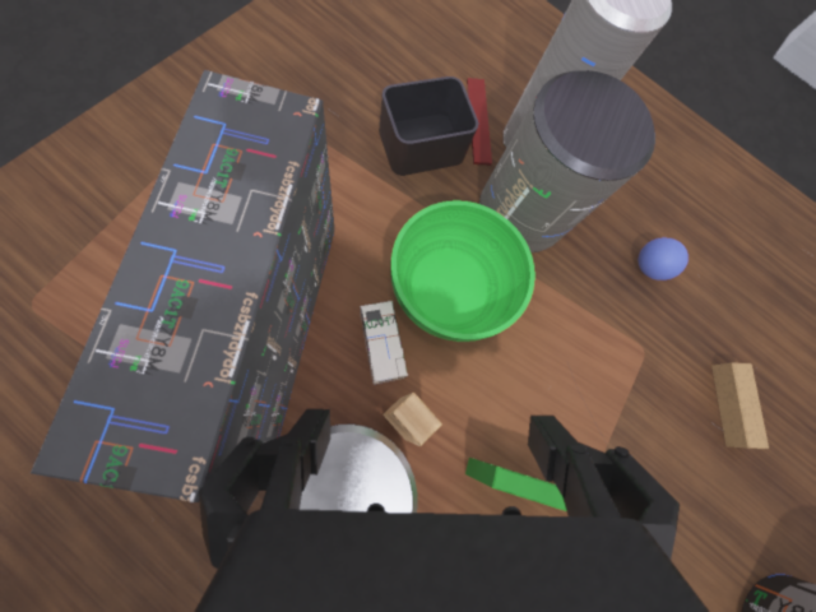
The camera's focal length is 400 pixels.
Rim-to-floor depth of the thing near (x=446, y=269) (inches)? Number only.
1.6
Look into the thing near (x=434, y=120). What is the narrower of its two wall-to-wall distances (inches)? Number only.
1.9
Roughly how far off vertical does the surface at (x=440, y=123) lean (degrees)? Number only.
89
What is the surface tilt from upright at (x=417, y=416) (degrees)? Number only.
90
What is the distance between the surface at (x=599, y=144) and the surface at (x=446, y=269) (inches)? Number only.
5.0
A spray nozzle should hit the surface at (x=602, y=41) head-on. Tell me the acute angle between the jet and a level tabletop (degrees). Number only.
0
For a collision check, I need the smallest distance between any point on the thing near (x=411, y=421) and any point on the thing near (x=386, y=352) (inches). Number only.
0.5
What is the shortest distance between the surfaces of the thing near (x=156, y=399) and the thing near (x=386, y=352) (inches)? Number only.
1.3
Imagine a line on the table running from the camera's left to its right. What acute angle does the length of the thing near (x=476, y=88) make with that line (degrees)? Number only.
89
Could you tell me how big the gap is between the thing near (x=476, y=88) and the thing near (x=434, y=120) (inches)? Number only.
0.3
